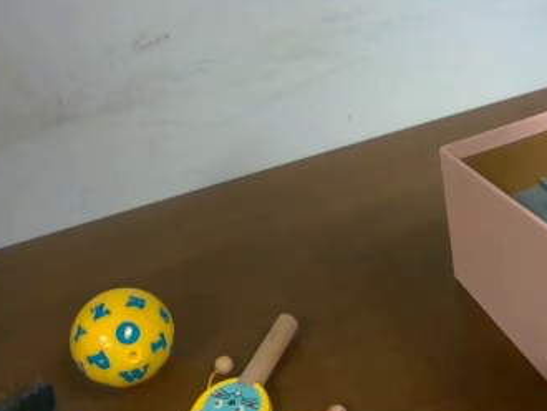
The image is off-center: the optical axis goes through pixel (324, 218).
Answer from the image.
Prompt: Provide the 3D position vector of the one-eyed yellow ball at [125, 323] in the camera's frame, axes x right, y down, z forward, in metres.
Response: [-0.122, 0.065, 0.331]

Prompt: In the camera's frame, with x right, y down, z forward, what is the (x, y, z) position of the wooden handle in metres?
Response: [-0.033, 0.084, 0.347]

